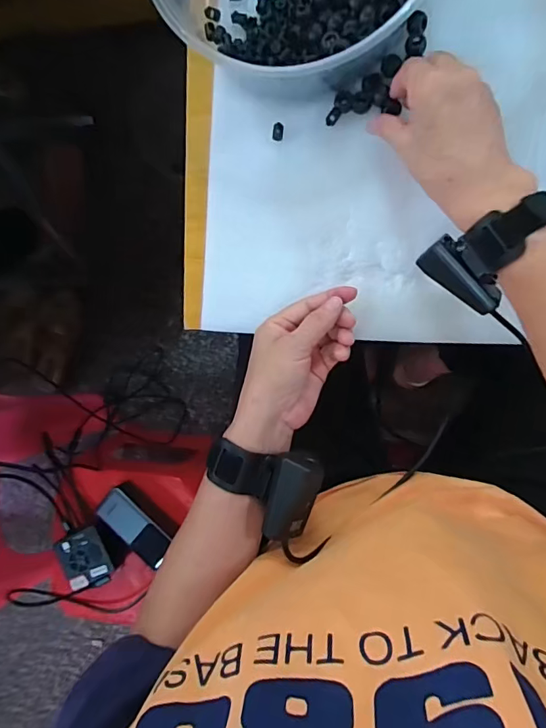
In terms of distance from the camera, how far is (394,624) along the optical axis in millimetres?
261

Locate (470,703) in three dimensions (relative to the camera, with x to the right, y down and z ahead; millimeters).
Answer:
(91, 156, 208)

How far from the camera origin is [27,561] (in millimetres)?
847

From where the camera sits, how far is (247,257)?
45.7cm

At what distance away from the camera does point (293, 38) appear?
41.4 cm

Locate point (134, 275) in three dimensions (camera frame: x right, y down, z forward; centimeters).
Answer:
(-36.1, -23.1, 117.7)

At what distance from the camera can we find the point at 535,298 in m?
0.316

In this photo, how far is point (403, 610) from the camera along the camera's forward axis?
0.878 feet

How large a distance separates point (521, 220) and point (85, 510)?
77.6 cm

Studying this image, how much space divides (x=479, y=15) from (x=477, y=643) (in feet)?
1.627

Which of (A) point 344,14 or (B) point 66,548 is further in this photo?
(B) point 66,548

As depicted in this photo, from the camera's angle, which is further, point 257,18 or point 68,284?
point 68,284

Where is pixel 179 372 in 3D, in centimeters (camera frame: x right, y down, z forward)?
(-22.3, 2.1, 108.3)

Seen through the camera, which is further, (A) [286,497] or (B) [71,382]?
(B) [71,382]

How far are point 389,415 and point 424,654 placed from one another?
679 mm

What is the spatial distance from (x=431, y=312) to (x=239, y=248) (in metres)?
0.197

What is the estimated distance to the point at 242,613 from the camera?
305 mm

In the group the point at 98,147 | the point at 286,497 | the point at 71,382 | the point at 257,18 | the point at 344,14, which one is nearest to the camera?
the point at 286,497

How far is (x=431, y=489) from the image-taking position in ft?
1.424

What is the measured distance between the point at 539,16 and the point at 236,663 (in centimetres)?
56.1

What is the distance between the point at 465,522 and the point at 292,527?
143mm

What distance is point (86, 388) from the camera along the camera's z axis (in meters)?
1.190

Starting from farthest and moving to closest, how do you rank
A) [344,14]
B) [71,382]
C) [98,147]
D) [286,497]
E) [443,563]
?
[71,382], [98,147], [344,14], [286,497], [443,563]
